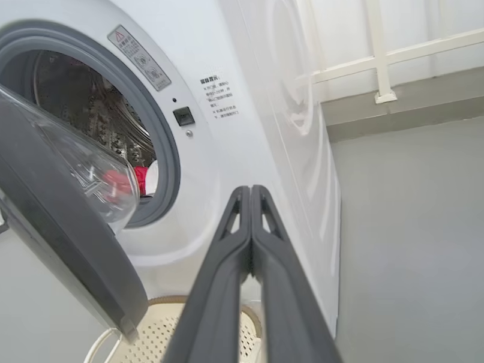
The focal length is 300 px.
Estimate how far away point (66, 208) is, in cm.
20.8
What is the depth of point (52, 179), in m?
0.203
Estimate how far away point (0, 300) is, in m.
1.020
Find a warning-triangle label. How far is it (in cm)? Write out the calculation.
Location: (138, 57)
Edges: (113, 30), (166, 86)
Apparent size = √((166 − 113)² + (86 − 30)²) = 77 px
True size ≈ 8.2 cm
Depth = focal length × true size / apparent size = 300 × 8.2 / 77 = 31.9 cm
